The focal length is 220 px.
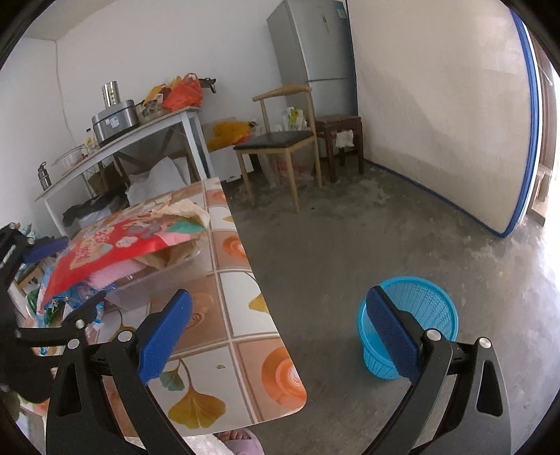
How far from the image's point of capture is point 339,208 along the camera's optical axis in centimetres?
120.4

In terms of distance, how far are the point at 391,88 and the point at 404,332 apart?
1.67 meters

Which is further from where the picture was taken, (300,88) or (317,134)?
(317,134)

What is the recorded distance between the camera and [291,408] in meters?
0.12

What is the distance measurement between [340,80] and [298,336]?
1.97 meters

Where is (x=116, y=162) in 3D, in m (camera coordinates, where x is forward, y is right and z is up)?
(1.702, -1.679, 0.716)

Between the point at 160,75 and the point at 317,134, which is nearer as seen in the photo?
the point at 317,134

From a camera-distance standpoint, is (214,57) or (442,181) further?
(214,57)

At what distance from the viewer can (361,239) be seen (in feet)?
3.13

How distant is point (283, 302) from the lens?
0.77 m

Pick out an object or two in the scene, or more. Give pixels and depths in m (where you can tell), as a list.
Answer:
- patterned table [245, 368]: 0.149 m
- blue basket [420, 315]
- clear plastic tray [168, 277]

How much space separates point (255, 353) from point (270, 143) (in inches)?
45.19

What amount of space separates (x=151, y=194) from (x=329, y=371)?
1.51 meters

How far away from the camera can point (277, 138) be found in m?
1.22

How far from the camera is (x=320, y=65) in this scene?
55.73 inches

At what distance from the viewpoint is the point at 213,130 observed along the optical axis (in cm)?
204.7

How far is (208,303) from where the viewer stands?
211 millimetres

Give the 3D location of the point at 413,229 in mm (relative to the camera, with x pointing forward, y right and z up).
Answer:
(923, 673, 9)
